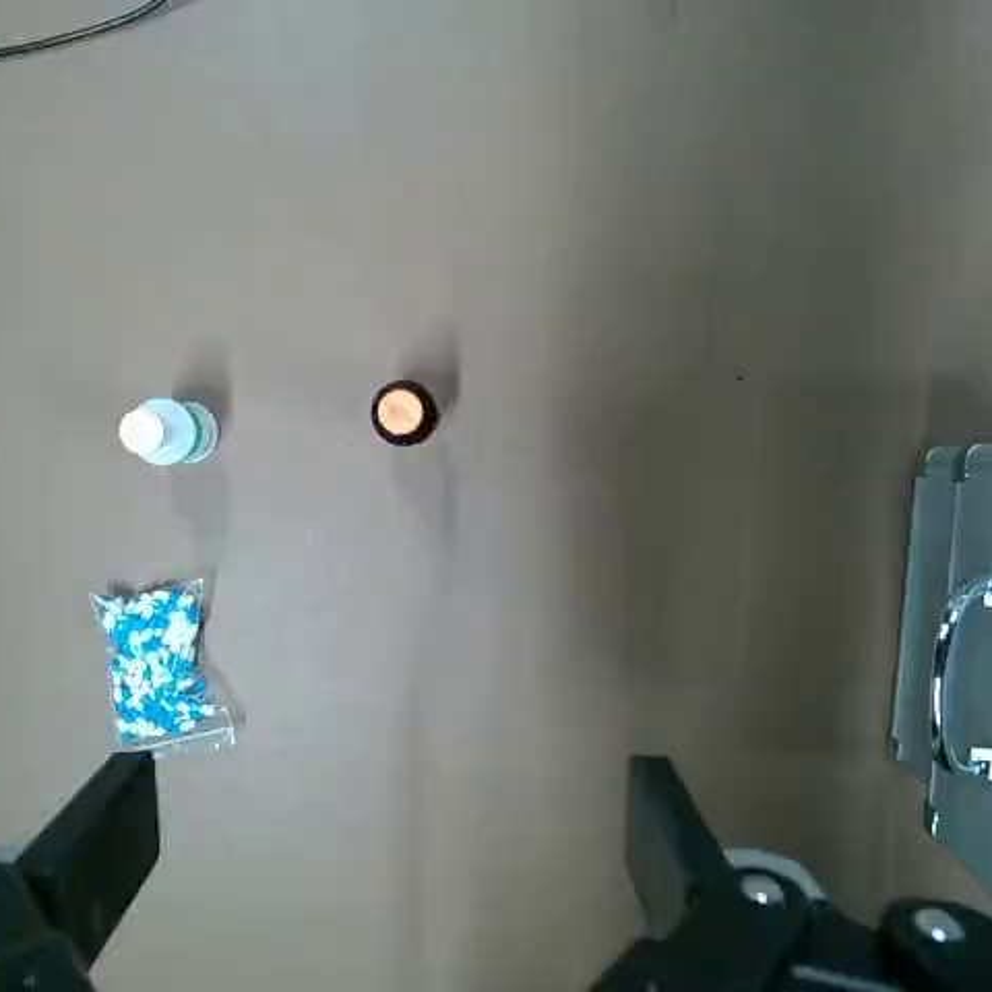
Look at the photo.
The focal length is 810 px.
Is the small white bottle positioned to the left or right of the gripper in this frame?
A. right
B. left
B
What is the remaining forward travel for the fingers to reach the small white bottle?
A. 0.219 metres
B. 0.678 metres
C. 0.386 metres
C
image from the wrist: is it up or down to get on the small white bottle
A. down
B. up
B
